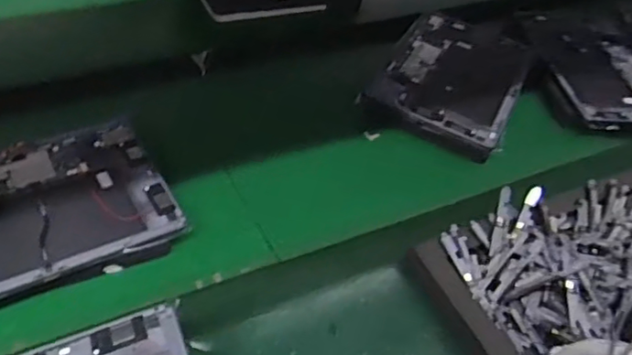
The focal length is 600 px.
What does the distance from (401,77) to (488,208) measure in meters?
0.228

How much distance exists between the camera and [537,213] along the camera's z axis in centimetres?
61.0

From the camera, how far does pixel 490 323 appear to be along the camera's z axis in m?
0.535

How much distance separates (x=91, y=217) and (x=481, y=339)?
0.360 metres

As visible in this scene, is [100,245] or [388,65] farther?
[388,65]

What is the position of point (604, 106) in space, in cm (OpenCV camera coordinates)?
(36.2, -9.0, 78.6)

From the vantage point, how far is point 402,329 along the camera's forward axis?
536mm

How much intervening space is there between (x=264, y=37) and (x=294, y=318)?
0.421 metres

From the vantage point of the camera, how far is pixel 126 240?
527 millimetres

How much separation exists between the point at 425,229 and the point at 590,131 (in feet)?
0.988

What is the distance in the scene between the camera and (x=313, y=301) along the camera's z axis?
0.541m

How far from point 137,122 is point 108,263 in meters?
0.213

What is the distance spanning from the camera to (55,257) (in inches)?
19.81

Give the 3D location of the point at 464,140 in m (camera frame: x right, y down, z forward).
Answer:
(0.170, -0.043, 0.706)

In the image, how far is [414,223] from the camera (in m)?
0.598

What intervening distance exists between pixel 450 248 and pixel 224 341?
22.2cm

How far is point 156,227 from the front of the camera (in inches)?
21.36

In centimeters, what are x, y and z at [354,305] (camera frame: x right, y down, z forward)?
(3.3, 11.4, 54.7)

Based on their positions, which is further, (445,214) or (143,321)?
(445,214)

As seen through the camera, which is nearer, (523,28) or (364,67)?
(364,67)

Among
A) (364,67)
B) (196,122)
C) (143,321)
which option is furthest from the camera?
(364,67)

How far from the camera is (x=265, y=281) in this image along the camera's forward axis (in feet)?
1.776

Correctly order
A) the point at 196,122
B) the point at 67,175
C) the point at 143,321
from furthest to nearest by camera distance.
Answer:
the point at 196,122, the point at 67,175, the point at 143,321
